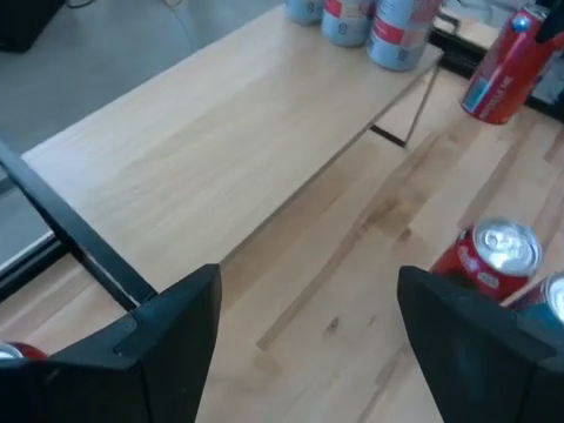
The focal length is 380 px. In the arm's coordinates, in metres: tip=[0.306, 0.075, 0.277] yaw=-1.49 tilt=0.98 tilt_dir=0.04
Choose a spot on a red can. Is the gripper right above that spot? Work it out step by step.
Red can: at (490, 262)
Where the gripper would land: below the picture
Offset right in the picture ~ 0.166 m
Offset up in the picture ~ 0.097 m
Picture right, in the arm's axes = (cos(yaw), sin(yaw)) = (cos(-1.49), sin(-1.49)) = (0.081, -0.997)
Picture up, in the arm's axes = (-sin(yaw), cos(yaw)) = (0.997, 0.081)
Move = offset right * picture right + offset up * picture up = 0.166 * (0.081, -0.997) + 0.097 * (0.997, 0.081) = (0.110, -0.158) m
New position = tip + move = (0.306, 0.075) + (0.110, -0.158) = (0.416, -0.083) m
Length of the move = sqrt(0.110**2 + (-0.158)**2) = 0.193 m
Lined up (within 0.02 m)? 0.193 >= 0.02, so no
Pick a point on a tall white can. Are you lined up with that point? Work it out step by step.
Tall white can: at (394, 22)
Where the gripper would land: below the picture
Offset right in the picture ~ 0.105 m
Offset up in the picture ~ 0.306 m
Picture right, in the arm's axes = (cos(yaw), sin(yaw)) = (cos(-1.49), sin(-1.49)) = (0.081, -0.997)
Picture up, in the arm's axes = (-sin(yaw), cos(yaw)) = (0.997, 0.081)
Move = offset right * picture right + offset up * picture up = 0.105 * (0.081, -0.997) + 0.306 * (0.997, 0.081) = (0.314, -0.080) m
New position = tip + move = (0.306, 0.075) + (0.314, -0.080) = (0.620, -0.005) m
Length of the move = sqrt(0.314**2 + (-0.080)**2) = 0.324 m
Lined up (within 0.02 m)? 0.324 >= 0.02, so no
